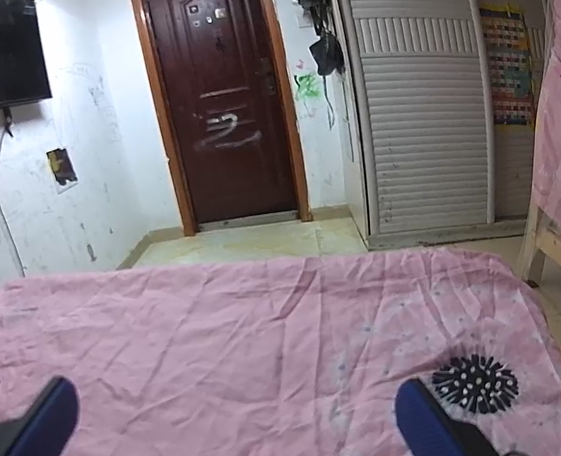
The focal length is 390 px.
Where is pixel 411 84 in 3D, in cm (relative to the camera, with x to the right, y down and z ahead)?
(66.9, -73.3, 180.5)

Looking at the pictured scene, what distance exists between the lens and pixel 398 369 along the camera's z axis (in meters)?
0.21

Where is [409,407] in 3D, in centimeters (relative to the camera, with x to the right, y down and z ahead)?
(3.9, 5.1, 10.1)

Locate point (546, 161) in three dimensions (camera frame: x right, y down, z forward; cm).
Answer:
(108.9, -30.5, 129.9)

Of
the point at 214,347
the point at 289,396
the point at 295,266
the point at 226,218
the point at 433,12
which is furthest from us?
the point at 226,218

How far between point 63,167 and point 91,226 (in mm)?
390

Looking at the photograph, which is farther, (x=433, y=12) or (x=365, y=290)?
(x=433, y=12)

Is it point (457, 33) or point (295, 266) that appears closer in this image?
point (295, 266)

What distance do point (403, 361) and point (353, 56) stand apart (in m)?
1.83

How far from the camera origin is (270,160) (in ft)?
8.70

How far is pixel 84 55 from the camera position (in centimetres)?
204.2

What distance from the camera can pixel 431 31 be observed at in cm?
170.2

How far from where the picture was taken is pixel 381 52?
1753 millimetres

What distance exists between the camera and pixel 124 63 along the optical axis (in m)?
2.33

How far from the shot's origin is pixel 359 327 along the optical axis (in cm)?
25.1

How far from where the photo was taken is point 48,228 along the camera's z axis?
5.147ft

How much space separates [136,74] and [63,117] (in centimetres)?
75.0

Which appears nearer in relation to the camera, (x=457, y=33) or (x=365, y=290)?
(x=365, y=290)

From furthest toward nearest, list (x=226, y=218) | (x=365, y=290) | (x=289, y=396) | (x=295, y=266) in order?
(x=226, y=218) → (x=295, y=266) → (x=365, y=290) → (x=289, y=396)

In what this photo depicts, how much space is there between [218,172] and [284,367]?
2533mm

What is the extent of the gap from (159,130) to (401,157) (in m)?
1.57

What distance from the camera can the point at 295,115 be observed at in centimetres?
246.9

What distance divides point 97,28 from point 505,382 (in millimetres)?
2863
